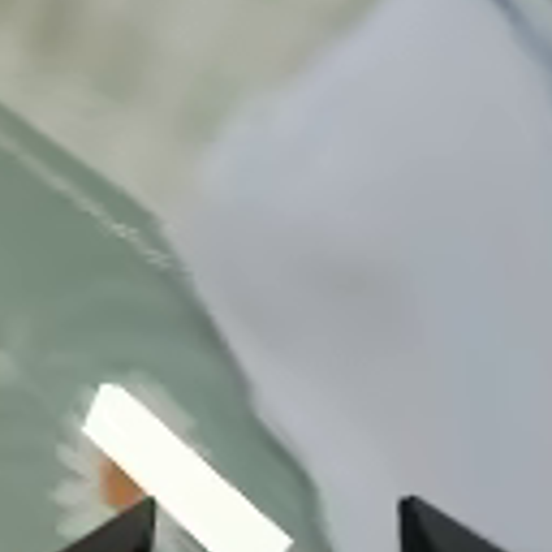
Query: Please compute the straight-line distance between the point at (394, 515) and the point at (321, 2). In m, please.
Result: Around 0.221 m.
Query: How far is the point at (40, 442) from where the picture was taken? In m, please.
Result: Around 0.581 m.
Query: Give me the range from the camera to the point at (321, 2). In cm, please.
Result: It's about 43.3 cm away.
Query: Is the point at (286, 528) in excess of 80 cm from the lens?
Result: no
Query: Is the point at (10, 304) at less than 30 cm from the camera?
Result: no
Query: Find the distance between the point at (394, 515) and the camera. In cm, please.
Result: Approximately 41.0 cm.
